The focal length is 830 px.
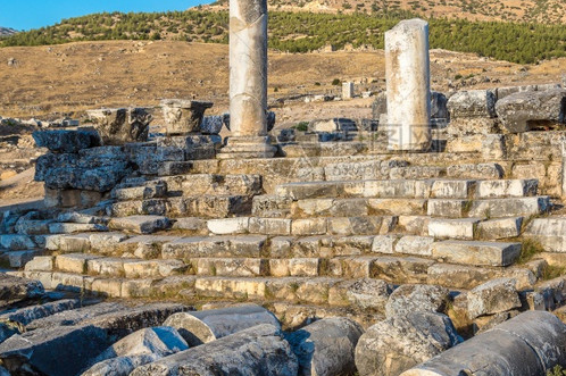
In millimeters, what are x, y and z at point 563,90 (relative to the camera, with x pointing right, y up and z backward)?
(3387, 1180, -9723)

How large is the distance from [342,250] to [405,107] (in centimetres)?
368

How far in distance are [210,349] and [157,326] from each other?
1.10m

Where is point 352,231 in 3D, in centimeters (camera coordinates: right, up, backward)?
(76, -47, -894)

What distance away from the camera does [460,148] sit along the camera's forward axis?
10166 millimetres

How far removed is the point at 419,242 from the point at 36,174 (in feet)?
22.2

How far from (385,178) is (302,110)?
21269 mm

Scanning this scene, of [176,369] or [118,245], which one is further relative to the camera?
[118,245]

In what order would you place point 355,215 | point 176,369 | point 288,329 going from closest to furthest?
1. point 176,369
2. point 288,329
3. point 355,215

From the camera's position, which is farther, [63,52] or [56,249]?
[63,52]

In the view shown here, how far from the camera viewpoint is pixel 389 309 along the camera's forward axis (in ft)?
22.0

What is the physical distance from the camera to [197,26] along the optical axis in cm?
6800

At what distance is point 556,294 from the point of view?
6.82m

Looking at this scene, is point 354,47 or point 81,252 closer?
point 81,252

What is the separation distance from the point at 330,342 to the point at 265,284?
212 centimetres

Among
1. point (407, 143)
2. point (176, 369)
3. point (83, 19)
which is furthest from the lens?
point (83, 19)

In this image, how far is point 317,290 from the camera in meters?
7.81

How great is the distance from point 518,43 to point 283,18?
25.7 meters

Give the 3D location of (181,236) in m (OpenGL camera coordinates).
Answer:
(-1.20, -0.57, -9.96)

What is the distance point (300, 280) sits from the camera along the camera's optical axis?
8092 mm

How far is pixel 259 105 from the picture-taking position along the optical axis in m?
12.7

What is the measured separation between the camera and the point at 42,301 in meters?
8.48

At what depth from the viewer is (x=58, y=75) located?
51.9 metres
